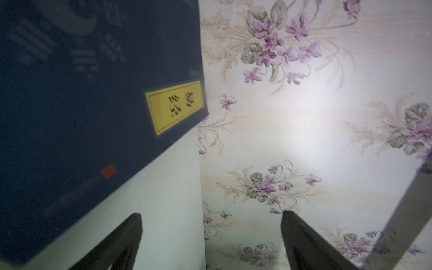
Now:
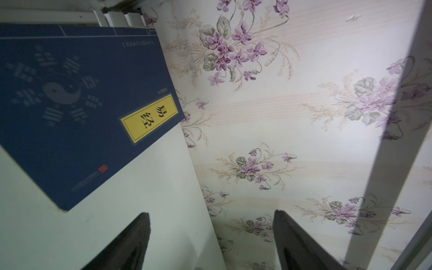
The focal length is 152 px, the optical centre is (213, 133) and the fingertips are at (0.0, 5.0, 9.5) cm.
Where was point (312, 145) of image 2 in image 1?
[343, 169]
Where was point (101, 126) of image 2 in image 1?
[118, 95]
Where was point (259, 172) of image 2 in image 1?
[274, 193]
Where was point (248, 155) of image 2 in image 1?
[266, 172]
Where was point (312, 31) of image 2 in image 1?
[378, 41]
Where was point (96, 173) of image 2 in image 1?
[96, 180]
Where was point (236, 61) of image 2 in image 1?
[282, 58]
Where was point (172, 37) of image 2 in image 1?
[211, 11]
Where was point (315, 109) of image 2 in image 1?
[356, 129]
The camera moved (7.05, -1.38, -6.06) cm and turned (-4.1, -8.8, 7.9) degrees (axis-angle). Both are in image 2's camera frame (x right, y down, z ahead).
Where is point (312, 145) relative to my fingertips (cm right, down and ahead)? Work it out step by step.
In image 1: (343, 169)
Lens distortion: small
With the camera's turn undone = (343, 169) rotated by (4.1, 8.8, -7.9) degrees = (392, 140)
Disparity in x = 392 − 312 = 80 px
Pixels from centre = 392 − 213 = 179 px
Depth = (focal length × move right − pixels from centre × move ahead) ÷ disparity = (152 × 7.05 − 179 × (-6.06)) ÷ 80 = (1071.6 − (-1084.74)) ÷ 80 = 2156.34 ÷ 80 = 27.0 cm
Right of the camera = (x − centre x) × depth ÷ focal length = (312 − 213) × 27.0 ÷ 152 = 17.6 cm
Down from the camera = (y − centre y) × depth ÷ focal length = (145 − 133) × 27.0 ÷ 152 = 2.1 cm
From the fingertips = (right, down, depth) − fingertips = (17.6, 2.1, 27.0) − (0.0, 5.0, 9.5) = (17.6, -2.9, 17.5) cm
Would closing now pinch that exact spot? no
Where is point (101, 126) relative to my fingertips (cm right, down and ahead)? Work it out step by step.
In image 1: (118, 95)
Lens distortion: small
With the camera's turn undone = (118, 95) rotated by (4.1, 8.8, -7.9) degrees = (142, 98)
Disparity in x = 142 − 101 = 41 px
Pixels from centre = 142 − 213 = -71 px
Depth = (focal length × move right − pixels from centre × move ahead) ÷ disparity = (152 × 7.05 − (-71) × (-6.06)) ÷ 41 = (1071.6 − 430.26) ÷ 41 = 641.34 ÷ 41 = 15.6 cm
Right of the camera = (x − centre x) × depth ÷ focal length = (101 − 213) × 15.6 ÷ 152 = -11.5 cm
Down from the camera = (y − centre y) × depth ÷ focal length = (126 − 133) × 15.6 ÷ 152 = -0.7 cm
From the fingertips = (right, down, depth) − fingertips = (-11.5, -0.7, 15.6) − (0.0, 5.0, 9.5) = (-11.5, -5.7, 6.1) cm
Would closing now pinch that exact spot? no
